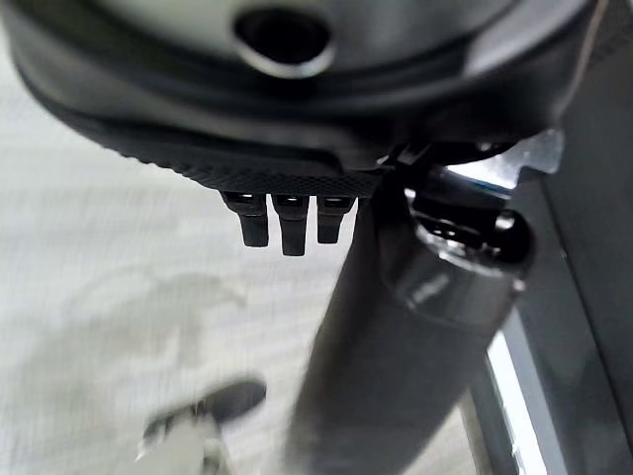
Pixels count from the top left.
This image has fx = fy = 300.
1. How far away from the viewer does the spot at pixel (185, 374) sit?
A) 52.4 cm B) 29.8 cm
A
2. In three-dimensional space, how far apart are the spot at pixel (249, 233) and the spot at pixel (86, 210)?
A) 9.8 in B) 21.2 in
B
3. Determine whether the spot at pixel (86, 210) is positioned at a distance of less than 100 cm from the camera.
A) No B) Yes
B
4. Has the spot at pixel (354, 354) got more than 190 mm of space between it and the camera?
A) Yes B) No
B
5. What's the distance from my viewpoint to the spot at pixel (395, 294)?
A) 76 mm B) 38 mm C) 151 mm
A
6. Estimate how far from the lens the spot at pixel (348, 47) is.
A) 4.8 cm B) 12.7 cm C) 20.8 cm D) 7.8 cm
A
